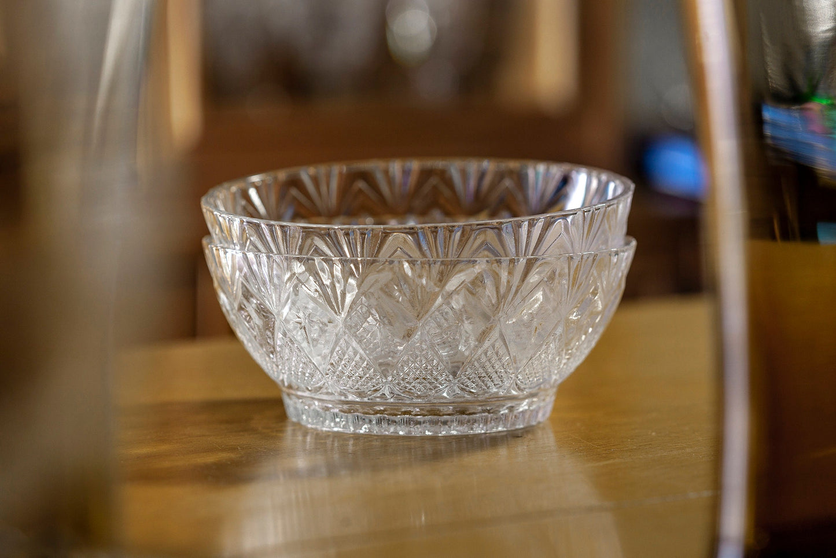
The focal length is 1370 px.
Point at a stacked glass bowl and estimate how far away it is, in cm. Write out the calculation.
Position in the image: (419, 286)
Edges: (218, 293), (623, 283)
Size in the image = sqrt((623 - 218)**2 + (293 - 283)**2) = 405 px
Actual size ~ 11.8 cm
Distance from the camera = focal length * actual size / size in the image = 1370 * 11.8 / 405 = 39.9 cm
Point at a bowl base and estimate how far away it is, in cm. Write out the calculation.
Position in the image: (420, 414)
Edges: (289, 417), (550, 411)
Size in the image = sqrt((550 - 289)**2 + (417 - 411)**2) = 261 px
Actual size ~ 7.8 cm
Distance from the camera = focal length * actual size / size in the image = 1370 * 7.8 / 261 = 40.9 cm
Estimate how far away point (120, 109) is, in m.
0.269
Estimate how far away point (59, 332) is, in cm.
26.8
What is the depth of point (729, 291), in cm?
35.4
